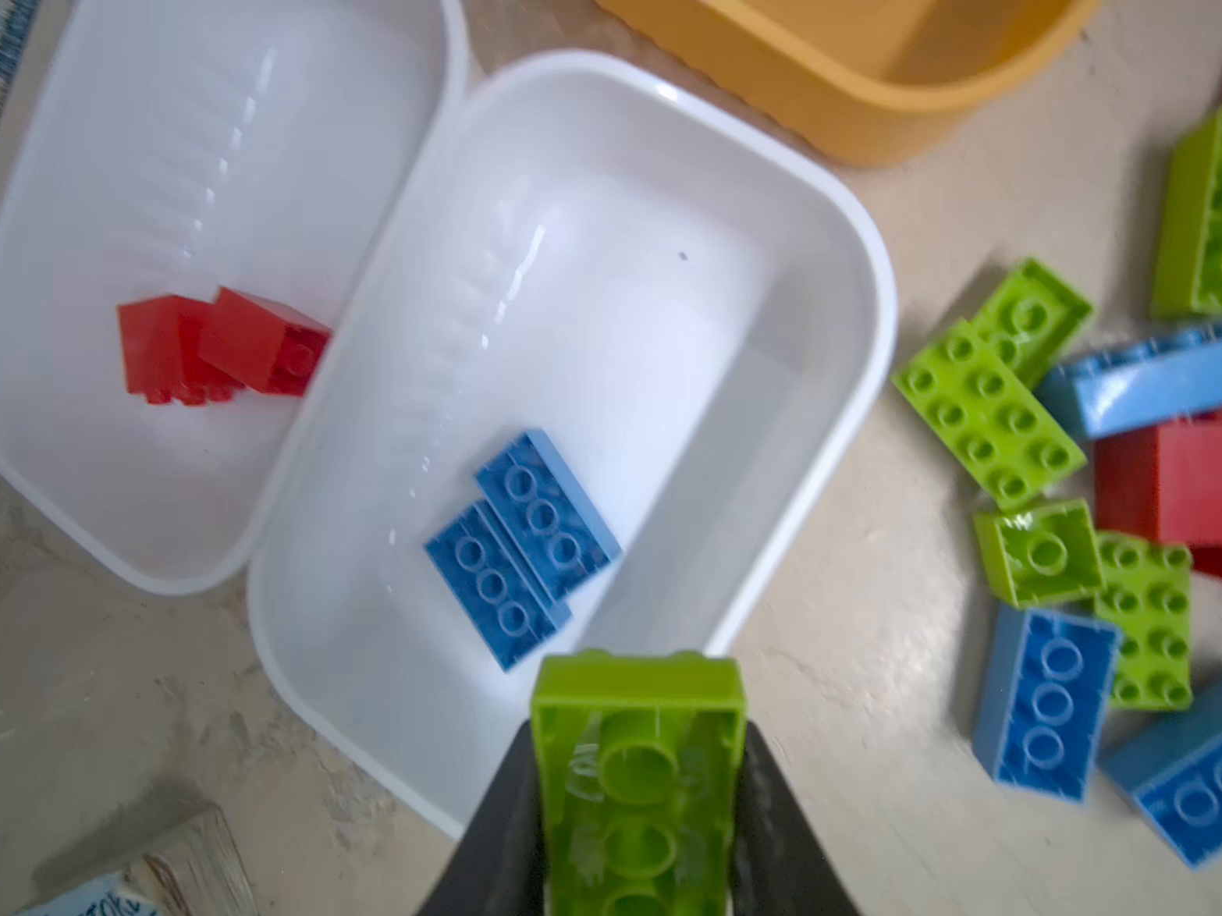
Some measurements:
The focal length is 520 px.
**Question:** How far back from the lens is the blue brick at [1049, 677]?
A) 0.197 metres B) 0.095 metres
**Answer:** A

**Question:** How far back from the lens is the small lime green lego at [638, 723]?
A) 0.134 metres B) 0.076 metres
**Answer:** B

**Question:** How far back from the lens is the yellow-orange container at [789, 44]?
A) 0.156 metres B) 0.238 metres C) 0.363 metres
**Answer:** A

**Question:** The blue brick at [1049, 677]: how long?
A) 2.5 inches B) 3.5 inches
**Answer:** A

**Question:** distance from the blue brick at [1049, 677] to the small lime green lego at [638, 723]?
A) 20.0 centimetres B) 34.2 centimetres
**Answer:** A

